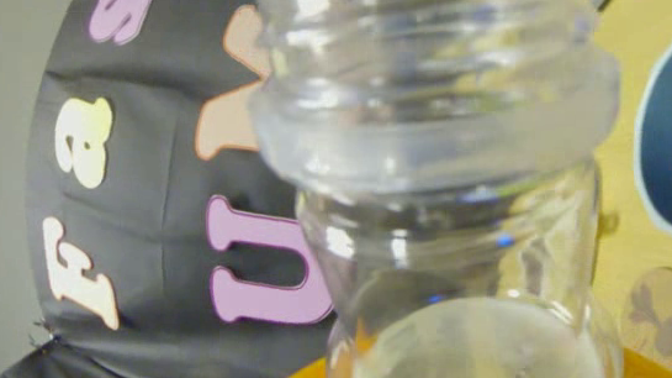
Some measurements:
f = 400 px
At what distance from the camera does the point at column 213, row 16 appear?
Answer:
About 32.1 inches
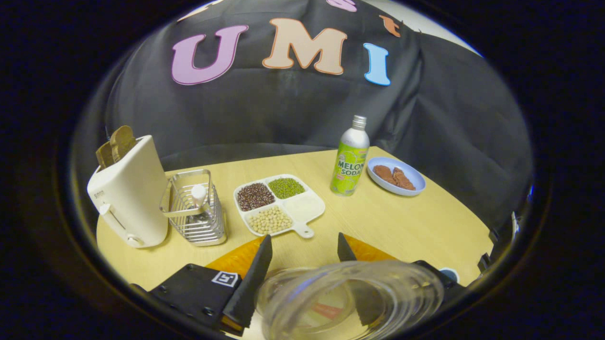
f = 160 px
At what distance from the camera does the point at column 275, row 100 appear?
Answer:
About 20.2 inches
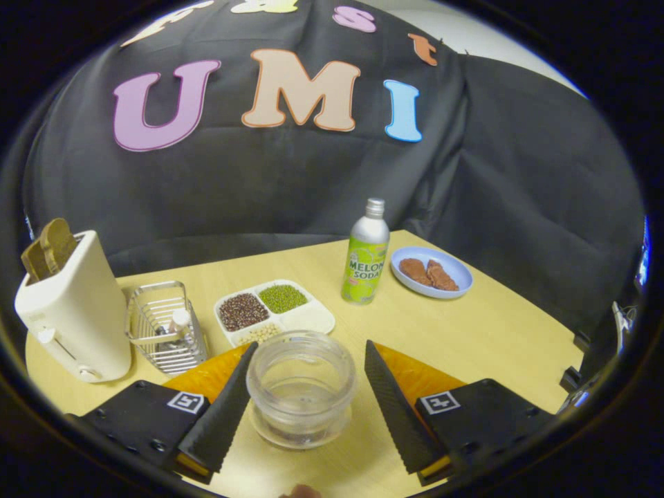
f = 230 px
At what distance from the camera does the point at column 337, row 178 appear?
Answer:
About 25.6 inches
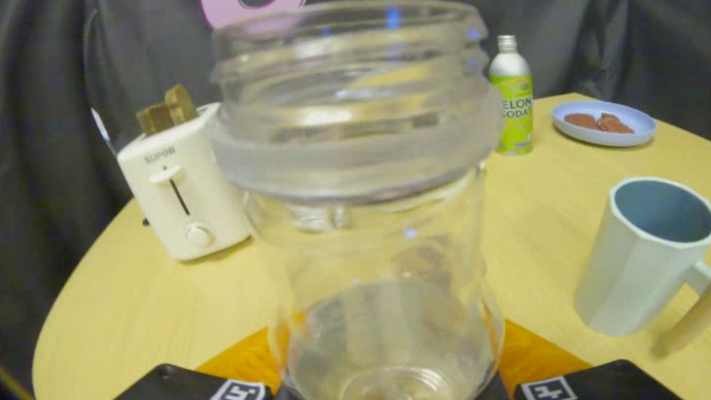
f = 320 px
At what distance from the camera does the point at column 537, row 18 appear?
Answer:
About 23.7 inches
